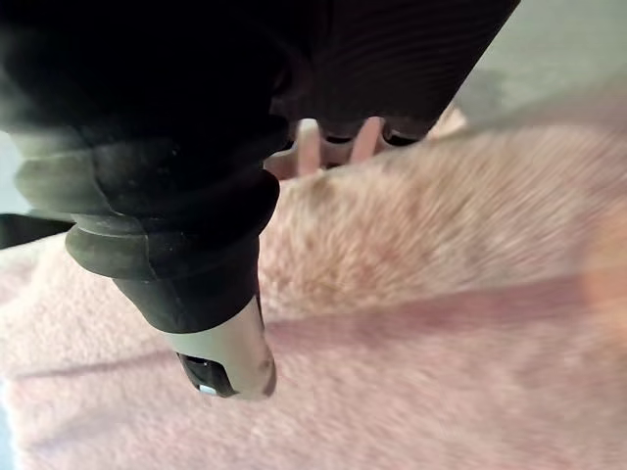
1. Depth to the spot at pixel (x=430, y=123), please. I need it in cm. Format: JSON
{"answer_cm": 9.5}
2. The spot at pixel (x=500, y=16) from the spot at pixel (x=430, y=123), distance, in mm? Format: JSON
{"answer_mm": 36}
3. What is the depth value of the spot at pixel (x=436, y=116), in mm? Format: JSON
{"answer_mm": 90}
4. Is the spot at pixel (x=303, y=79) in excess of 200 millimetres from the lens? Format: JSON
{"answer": false}
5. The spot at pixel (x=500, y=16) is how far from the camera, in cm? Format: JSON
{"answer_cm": 6.0}
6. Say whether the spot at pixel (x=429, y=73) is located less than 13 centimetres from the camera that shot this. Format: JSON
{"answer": true}
